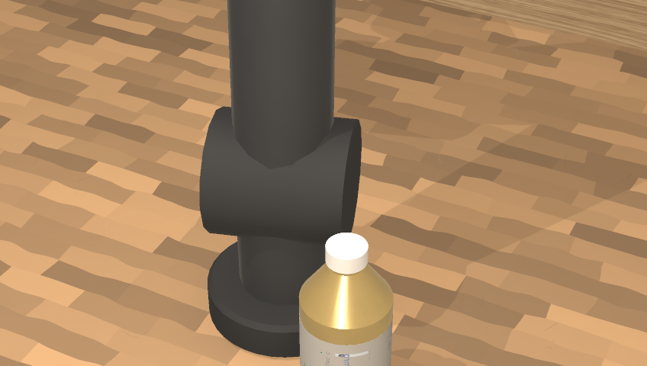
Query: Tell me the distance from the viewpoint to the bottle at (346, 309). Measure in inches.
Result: roughly 32.7 in
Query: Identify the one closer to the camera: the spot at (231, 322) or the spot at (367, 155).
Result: the spot at (231, 322)
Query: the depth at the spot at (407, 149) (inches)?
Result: roughly 47.3 in
